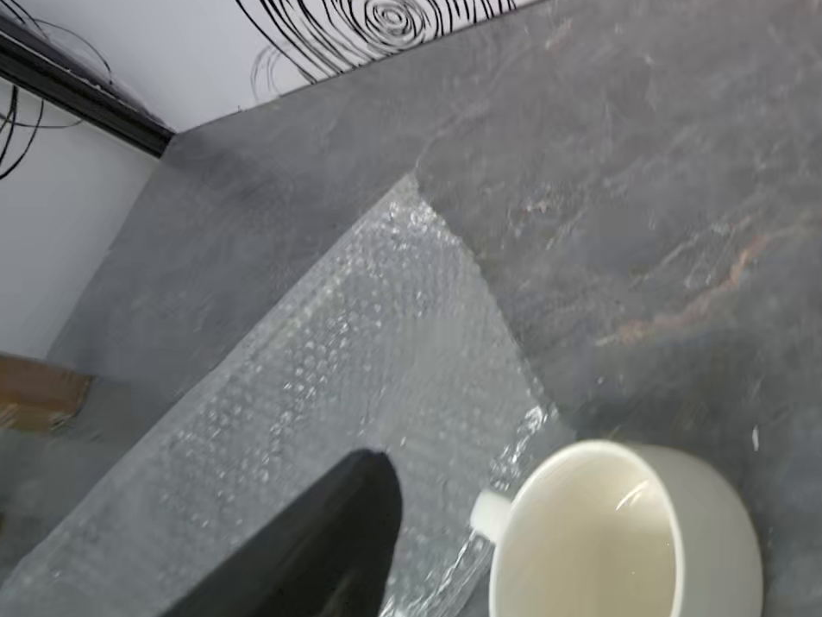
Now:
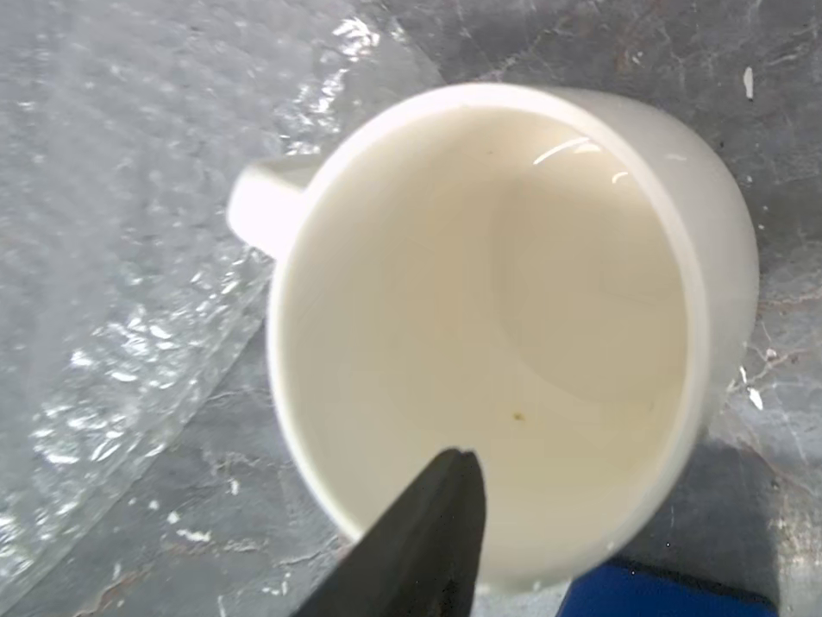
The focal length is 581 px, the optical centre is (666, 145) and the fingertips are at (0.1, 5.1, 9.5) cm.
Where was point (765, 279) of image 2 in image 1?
[771, 584]
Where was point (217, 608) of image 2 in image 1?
out of view
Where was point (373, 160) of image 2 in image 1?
[543, 486]
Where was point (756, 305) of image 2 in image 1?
[768, 606]
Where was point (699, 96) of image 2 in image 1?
[726, 448]
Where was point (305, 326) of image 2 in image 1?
[505, 597]
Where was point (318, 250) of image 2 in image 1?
[512, 545]
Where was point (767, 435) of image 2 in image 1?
out of view
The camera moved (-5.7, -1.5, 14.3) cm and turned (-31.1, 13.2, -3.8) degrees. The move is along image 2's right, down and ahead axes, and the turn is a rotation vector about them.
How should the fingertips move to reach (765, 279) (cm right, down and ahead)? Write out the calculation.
Same point in image 1: (771, 584)
Lens distortion: small
With the camera's turn undone = (771, 584) rotated by (31.1, -13.2, 3.8) degrees = (612, 204)
Shift in x = 612 − 765 = -153 px
Pixels from centre = 612 − 666 = -54 px
Depth = (focal length × move right − pixels from centre × move ahead) ÷ shift = (581 × (-5.7) − (-54) × 14.3) ÷ (-153) = (-3311.7 − (-772.2)) ÷ (-153) = -2539.5 ÷ (-153) = 16.6 cm
Right of the camera ≈ 2.8 cm
Down from the camera ≈ 3.6 cm
From the fingertips = (right, down, depth) − fingertips = (2.8, 3.6, 16.6) − (0.1, 5.1, 9.5) = (2.7, -1.5, 7.1) cm
Between the fingers? no
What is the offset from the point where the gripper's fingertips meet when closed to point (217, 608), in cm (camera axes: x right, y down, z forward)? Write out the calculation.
Same point in image 1: out of view, so can't triangulate
Estimated depth ≈ 20.2 cm
Right of the camera ≈ -15.7 cm
Down from the camera ≈ 15.1 cm
From the fingertips = (right, down, depth) − fingertips = (-15.7, 15.1, 20.2) − (0.1, 5.1, 9.5) = (-15.8, 10.0, 10.7) cm
Between the fingers? no
